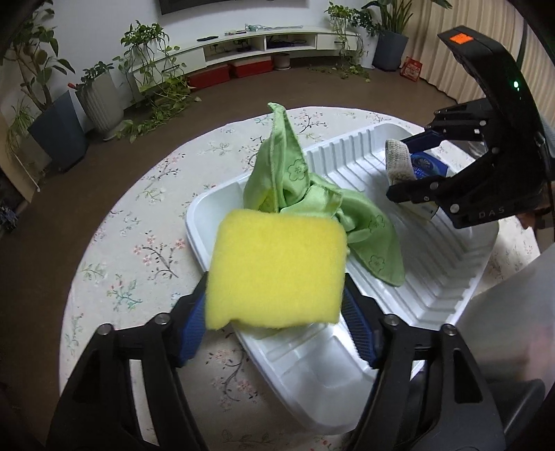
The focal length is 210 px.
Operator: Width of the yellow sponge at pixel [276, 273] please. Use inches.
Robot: about 2.7 in
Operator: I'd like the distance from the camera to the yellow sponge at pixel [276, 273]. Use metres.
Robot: about 0.103 m
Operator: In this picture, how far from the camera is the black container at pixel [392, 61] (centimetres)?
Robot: about 163.3 cm
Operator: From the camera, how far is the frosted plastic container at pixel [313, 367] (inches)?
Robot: about 4.6 in
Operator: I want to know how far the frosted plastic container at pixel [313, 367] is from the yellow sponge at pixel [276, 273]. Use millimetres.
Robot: about 78 mm
